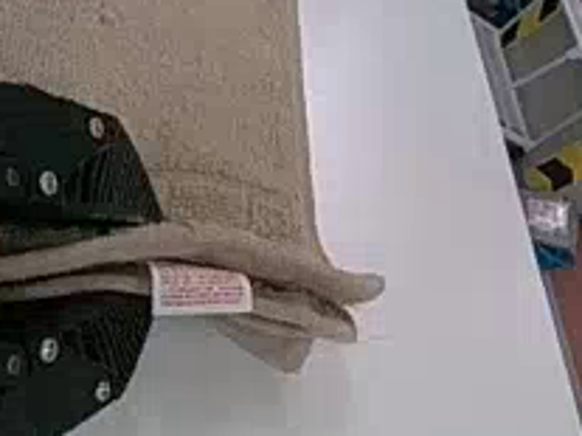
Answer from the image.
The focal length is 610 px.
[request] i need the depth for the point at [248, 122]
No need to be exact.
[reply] 0.27 meters
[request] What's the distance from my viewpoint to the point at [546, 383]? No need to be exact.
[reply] 0.32 meters
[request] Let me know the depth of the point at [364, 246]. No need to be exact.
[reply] 0.28 meters
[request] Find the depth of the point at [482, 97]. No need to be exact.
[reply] 0.41 meters
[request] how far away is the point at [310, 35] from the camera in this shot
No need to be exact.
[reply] 0.32 meters
